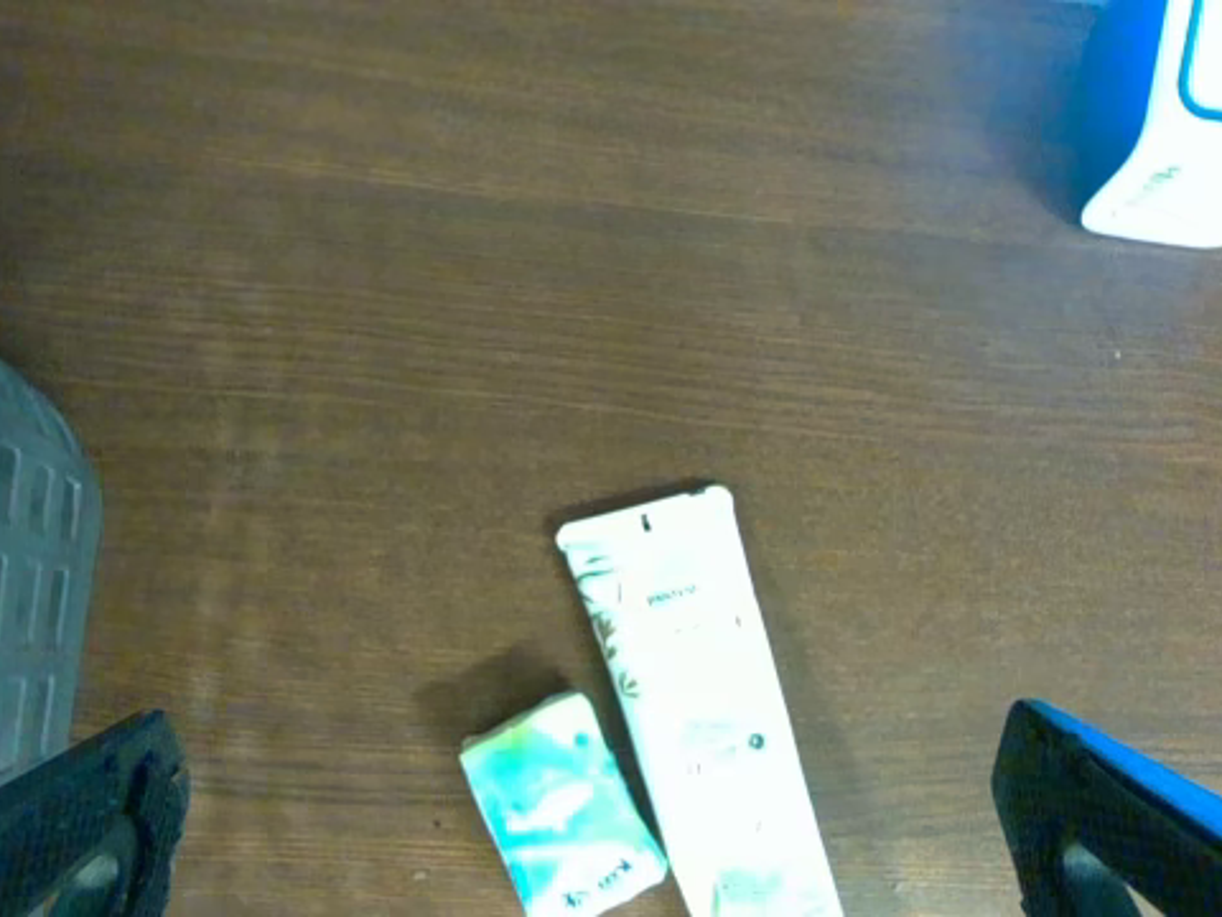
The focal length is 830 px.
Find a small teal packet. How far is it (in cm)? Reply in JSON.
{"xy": [574, 839], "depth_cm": 30.1}
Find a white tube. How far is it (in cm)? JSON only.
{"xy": [653, 556], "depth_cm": 33.4}
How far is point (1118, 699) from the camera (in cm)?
36.3
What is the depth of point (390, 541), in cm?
34.7
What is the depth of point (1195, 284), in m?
0.415
